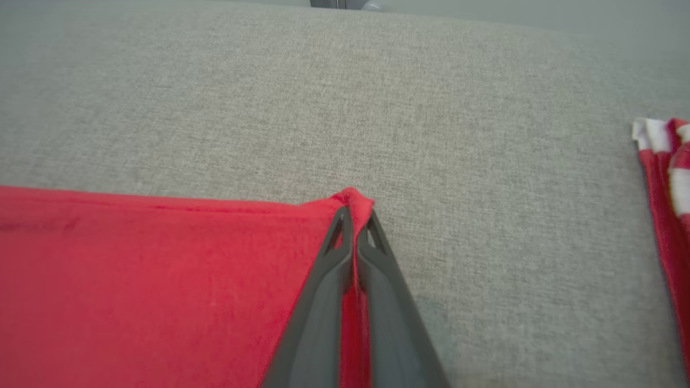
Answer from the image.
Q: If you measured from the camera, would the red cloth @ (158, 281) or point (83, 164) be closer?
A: red cloth @ (158, 281)
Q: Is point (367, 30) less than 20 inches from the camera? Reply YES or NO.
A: YES
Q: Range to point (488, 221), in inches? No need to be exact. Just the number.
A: 4
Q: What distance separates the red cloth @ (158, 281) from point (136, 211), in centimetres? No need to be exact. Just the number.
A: 3
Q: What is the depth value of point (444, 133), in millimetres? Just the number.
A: 130
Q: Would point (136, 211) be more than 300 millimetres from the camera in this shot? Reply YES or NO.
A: NO
